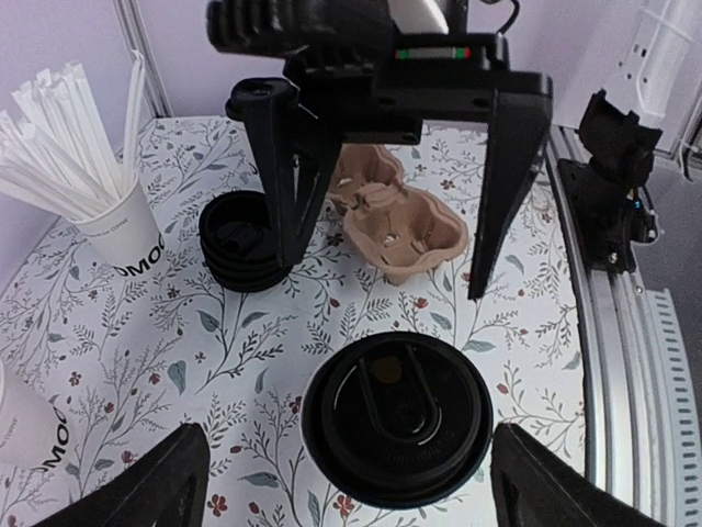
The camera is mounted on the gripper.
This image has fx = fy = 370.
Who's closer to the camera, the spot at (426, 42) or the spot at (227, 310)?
spot at (426, 42)
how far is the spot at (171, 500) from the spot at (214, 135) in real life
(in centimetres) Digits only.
59
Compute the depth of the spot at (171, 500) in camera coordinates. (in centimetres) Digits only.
7
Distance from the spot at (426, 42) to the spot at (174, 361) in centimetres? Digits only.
32
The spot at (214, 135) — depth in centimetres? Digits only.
57
